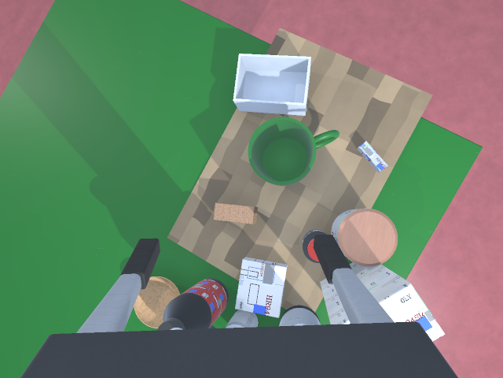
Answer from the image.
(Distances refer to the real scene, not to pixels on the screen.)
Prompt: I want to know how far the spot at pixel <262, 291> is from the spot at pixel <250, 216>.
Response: around 12 cm

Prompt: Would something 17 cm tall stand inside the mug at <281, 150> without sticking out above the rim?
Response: nope

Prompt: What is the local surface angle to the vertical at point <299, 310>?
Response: around 0 degrees

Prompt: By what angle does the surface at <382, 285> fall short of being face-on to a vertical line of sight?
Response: around 90 degrees

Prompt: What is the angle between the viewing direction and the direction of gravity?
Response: around 10 degrees

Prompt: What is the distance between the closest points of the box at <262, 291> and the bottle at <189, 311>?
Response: around 2 cm

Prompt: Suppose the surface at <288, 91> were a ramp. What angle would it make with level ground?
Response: around 0 degrees

